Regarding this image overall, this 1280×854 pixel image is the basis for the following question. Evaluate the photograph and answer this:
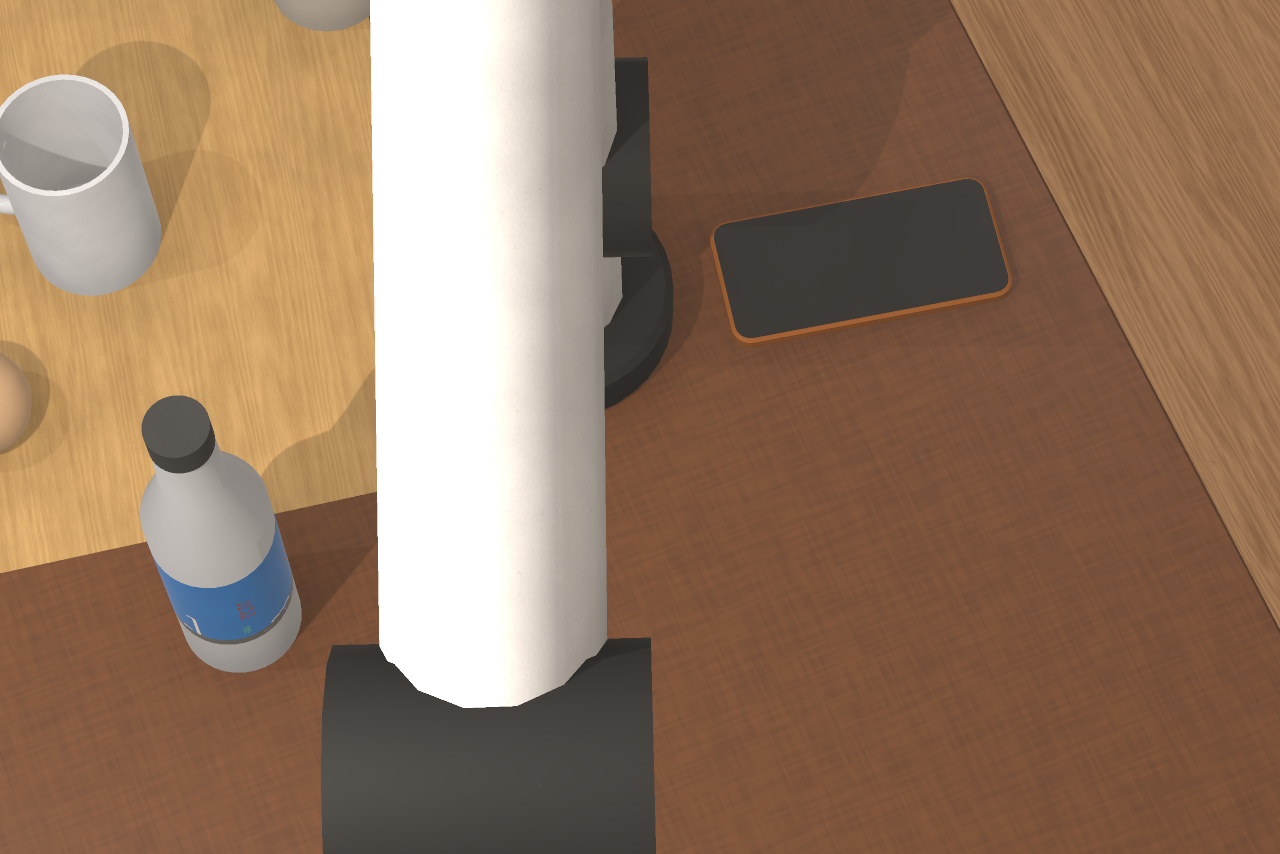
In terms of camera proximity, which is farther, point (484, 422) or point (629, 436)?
point (629, 436)

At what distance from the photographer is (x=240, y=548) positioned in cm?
145.8

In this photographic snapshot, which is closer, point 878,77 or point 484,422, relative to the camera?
point 484,422

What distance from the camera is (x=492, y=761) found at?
97.3 cm

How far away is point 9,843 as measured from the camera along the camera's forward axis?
155.0cm

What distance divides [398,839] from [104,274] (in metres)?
0.74

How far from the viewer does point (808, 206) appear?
1682mm

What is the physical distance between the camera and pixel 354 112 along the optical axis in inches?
67.56

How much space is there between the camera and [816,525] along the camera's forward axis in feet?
5.30

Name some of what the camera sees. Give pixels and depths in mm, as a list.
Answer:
- bottle (216, 542): 1448 mm

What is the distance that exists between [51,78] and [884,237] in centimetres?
43.7

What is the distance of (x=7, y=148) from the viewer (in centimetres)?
161.2

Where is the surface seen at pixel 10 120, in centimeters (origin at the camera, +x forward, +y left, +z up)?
(160.4, 31.7, 15.4)

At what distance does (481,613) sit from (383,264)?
0.11 metres

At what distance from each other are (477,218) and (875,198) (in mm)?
731

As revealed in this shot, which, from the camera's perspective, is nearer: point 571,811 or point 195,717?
point 571,811

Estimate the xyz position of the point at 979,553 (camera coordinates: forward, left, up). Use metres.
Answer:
(1.607, -0.171, -0.064)

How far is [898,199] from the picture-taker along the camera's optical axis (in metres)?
1.68
